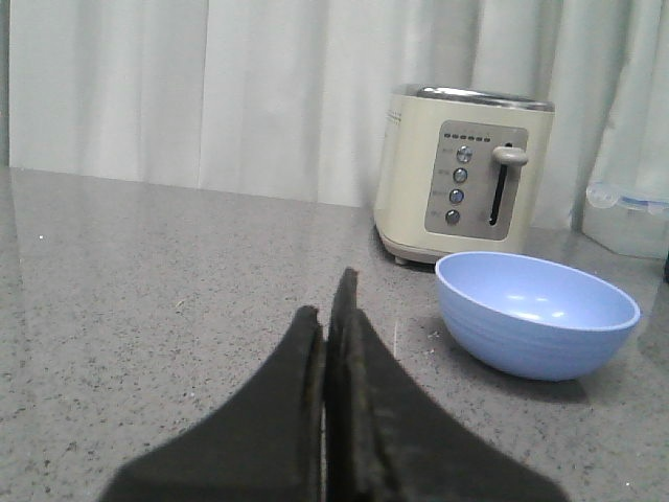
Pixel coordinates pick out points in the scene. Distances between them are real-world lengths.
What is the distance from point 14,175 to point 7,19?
0.21 meters

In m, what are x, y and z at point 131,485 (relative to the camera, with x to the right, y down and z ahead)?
(-0.021, 0.026, 0.053)

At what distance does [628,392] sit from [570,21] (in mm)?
537

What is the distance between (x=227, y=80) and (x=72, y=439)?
22.64 inches

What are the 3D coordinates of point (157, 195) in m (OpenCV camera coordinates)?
(-0.250, -0.046, 0.722)

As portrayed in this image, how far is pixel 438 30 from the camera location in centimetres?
71.2

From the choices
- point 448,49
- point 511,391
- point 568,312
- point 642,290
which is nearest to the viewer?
point 511,391

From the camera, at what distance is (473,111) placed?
18.63 inches

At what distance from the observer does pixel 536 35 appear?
2.333 feet

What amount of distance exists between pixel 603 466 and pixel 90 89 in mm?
749

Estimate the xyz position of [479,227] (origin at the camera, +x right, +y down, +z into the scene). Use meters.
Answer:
(0.141, 0.000, 0.504)

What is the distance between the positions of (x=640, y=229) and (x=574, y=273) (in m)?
0.33

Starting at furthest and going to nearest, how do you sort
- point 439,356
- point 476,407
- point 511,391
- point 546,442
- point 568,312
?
point 568,312 > point 439,356 > point 511,391 > point 476,407 > point 546,442

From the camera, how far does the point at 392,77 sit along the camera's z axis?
2.387 feet

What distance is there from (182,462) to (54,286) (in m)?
0.40

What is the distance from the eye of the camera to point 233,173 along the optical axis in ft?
2.52

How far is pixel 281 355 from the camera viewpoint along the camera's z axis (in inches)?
3.82

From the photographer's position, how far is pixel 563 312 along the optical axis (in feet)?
1.29

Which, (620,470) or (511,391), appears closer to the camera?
(620,470)

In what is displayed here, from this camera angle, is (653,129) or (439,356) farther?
(653,129)

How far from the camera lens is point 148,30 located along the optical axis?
28.05 inches

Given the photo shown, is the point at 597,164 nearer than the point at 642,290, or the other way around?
the point at 642,290

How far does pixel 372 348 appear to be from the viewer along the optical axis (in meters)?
0.10
